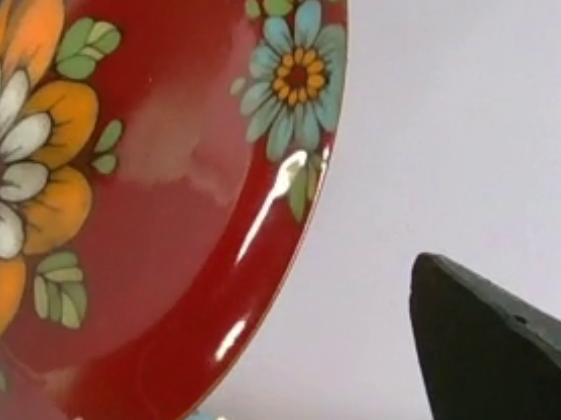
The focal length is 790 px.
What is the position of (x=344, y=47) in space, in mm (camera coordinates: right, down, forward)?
(19, -50, 244)

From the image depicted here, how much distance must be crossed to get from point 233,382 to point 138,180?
788 mm

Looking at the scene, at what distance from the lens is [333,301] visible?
0.90m

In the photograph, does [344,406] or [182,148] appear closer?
[182,148]

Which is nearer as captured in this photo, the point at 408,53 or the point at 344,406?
the point at 408,53

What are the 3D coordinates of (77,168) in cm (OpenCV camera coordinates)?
(-4.6, -0.9, 17.5)

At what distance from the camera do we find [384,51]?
0.79 meters

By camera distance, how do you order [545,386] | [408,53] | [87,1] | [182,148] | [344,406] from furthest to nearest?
1. [344,406]
2. [408,53]
3. [182,148]
4. [87,1]
5. [545,386]

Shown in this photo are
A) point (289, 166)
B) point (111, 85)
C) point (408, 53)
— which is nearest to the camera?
point (111, 85)

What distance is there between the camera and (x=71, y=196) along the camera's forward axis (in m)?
0.18

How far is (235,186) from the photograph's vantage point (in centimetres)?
23.8

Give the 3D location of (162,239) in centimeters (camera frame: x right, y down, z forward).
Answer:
(-3.2, 0.8, 21.4)

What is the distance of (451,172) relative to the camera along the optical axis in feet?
2.72

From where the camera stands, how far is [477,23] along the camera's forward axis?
76.8 cm

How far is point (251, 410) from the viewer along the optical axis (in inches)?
38.16

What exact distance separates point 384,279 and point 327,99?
0.65 metres

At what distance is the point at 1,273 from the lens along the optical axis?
0.16 m

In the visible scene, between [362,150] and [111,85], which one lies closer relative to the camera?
[111,85]

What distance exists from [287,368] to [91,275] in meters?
0.77

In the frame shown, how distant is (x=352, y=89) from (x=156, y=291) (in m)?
0.62

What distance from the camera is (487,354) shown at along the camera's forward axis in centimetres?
11.7

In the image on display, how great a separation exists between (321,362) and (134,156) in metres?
0.76

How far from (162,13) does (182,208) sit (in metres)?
0.06
